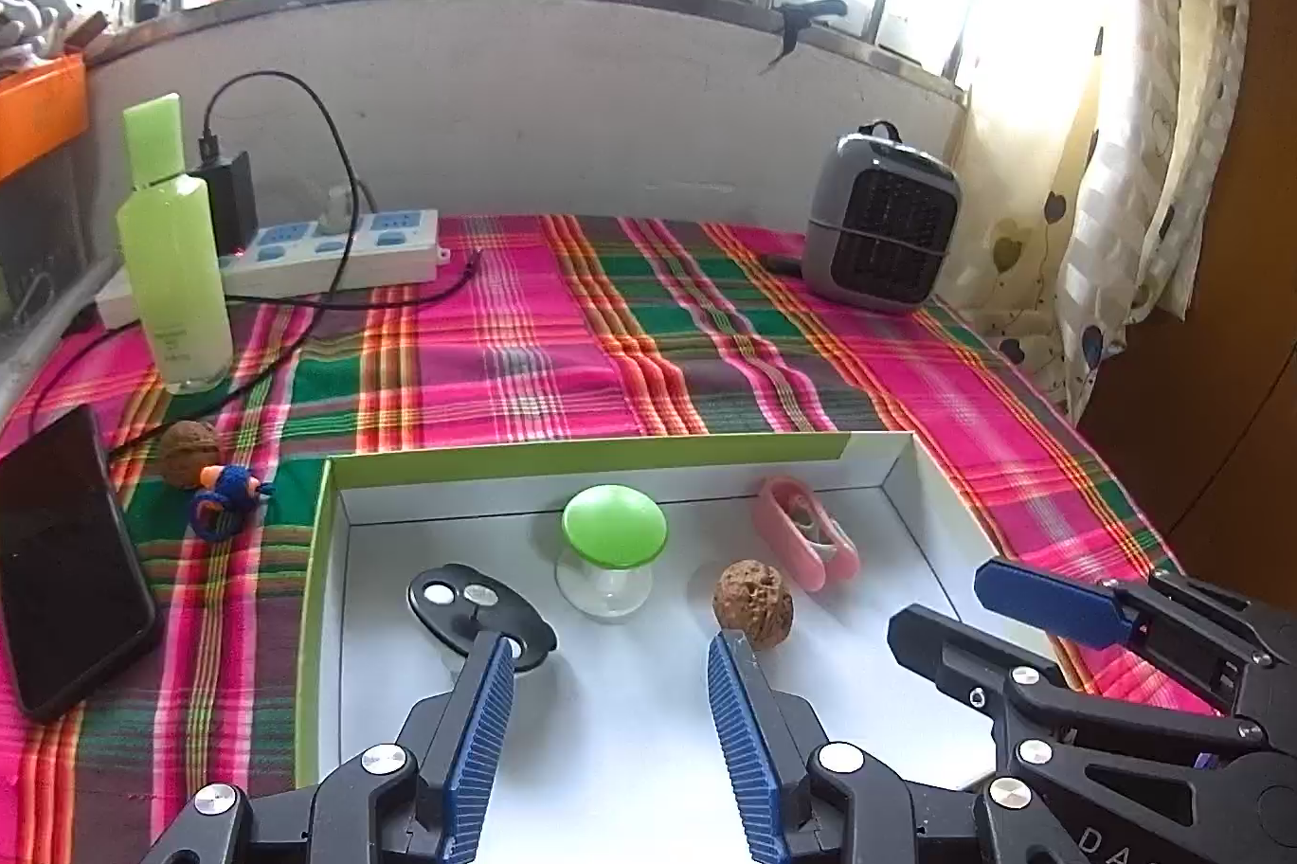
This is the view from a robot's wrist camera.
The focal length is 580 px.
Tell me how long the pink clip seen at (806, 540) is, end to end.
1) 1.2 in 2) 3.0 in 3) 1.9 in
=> 3) 1.9 in
